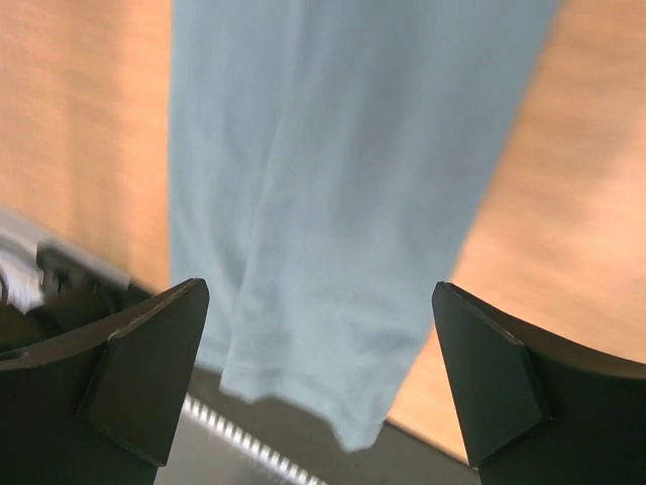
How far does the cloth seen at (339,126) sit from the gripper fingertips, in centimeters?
~14.6 cm
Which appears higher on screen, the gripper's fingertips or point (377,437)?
the gripper's fingertips
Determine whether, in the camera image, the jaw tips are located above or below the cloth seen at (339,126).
below
